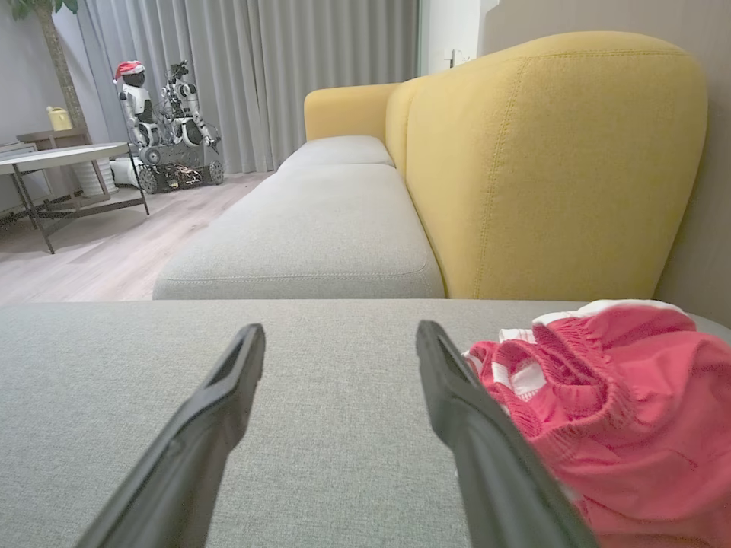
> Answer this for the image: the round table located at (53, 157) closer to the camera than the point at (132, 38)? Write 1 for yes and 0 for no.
1
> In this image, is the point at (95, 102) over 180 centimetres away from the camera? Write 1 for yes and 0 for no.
1
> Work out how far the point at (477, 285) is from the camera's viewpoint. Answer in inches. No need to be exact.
25 inches
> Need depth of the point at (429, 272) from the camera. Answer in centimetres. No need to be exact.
70 centimetres
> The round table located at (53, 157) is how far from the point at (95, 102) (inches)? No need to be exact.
83 inches
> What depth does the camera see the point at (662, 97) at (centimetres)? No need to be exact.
50 centimetres
